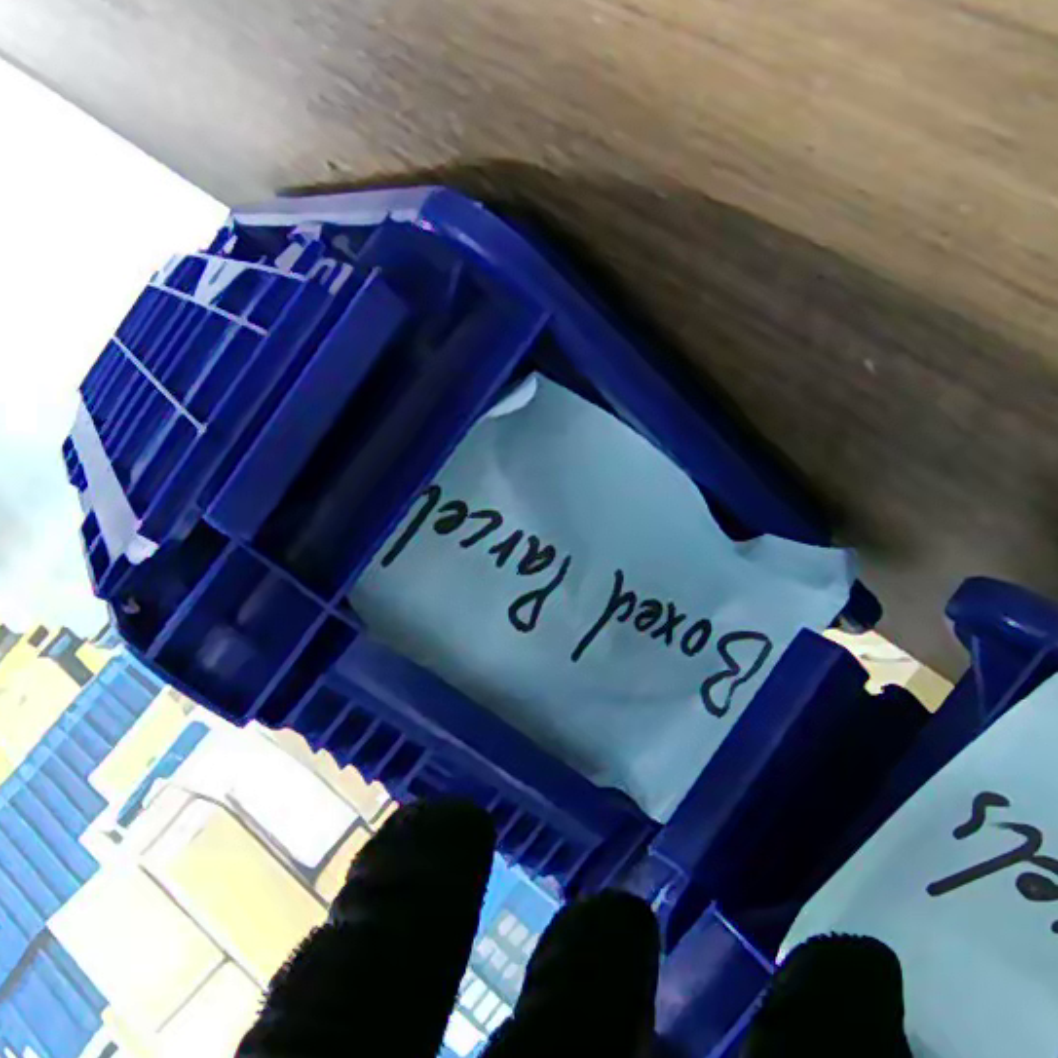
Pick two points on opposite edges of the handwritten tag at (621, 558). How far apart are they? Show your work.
Actual span ≈ 8.5 cm
Endpoints: (514, 721), (680, 469)
Apparent span = √((680 − 514)² + (721 − 469)²) = 302 px
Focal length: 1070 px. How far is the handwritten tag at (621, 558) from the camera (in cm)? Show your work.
Depth = focal length × actual span / apparent span = 1070 × 8.5 / 302 = 30.1 cm
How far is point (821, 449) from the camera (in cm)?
26.6
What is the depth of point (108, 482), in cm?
32.1
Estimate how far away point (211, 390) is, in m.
0.281
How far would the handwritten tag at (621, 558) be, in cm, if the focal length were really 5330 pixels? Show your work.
Depth = focal length × actual span / apparent span = 5330 × 8.5 / 302 = 150.0 cm
